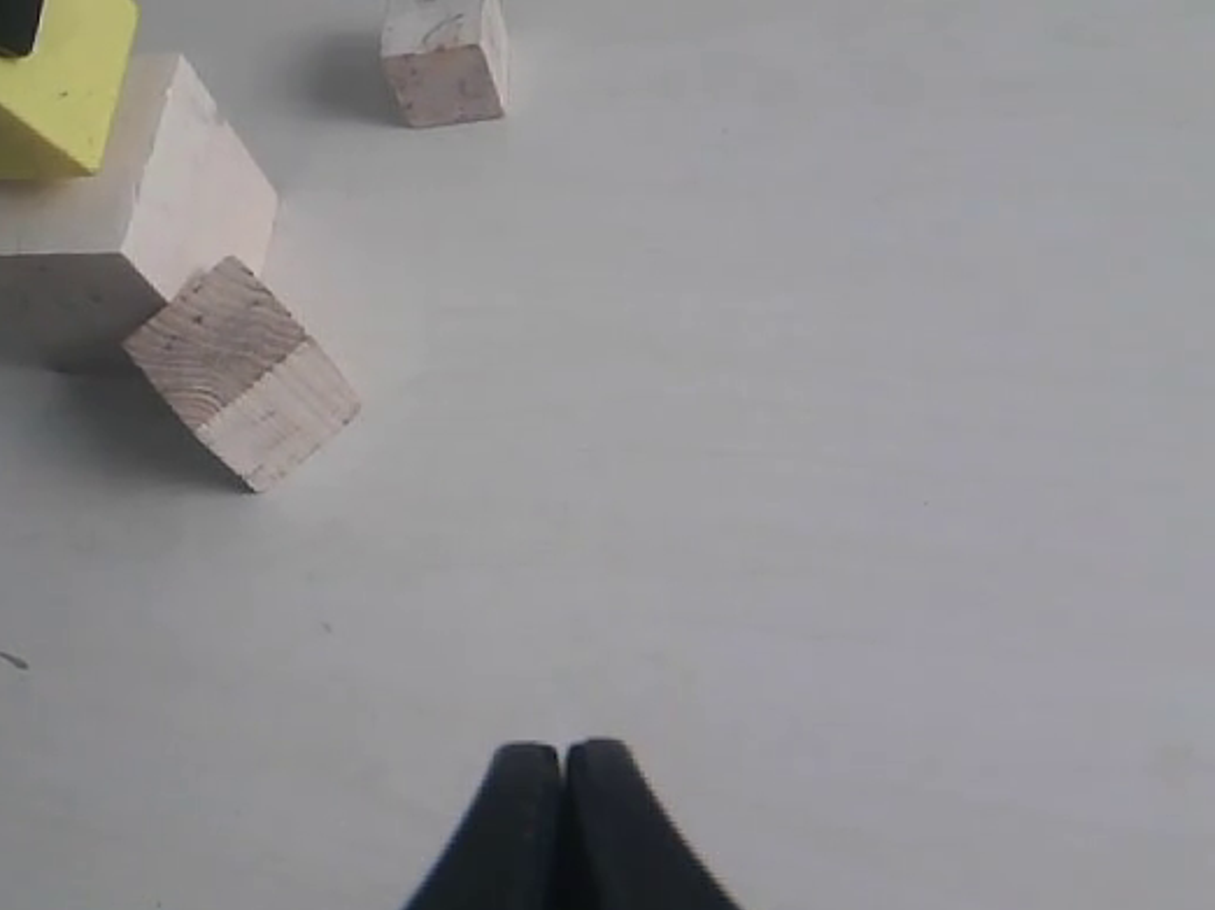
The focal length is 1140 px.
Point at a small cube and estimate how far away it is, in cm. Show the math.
Pixel: (445, 47)
Edge pixels: (382, 61), (506, 61)
Apparent span = 506 − 382 = 124 px
Real span ≈ 4.7 cm
Depth = focal length × real span / apparent span = 1140 × 4.7 / 124 = 43.2 cm
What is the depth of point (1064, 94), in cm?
40.4
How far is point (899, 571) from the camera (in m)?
0.352
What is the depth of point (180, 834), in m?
0.369
